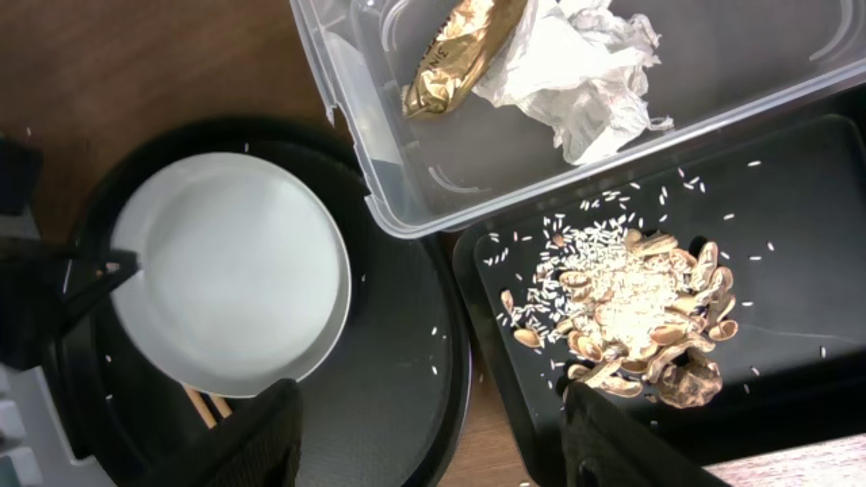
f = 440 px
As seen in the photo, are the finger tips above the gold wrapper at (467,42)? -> No
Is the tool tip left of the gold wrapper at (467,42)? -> Yes
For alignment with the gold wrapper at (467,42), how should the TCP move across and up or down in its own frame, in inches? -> Right by 0.9 inches, up by 2.8 inches
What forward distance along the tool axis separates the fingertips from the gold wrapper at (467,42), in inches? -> 9.6 inches
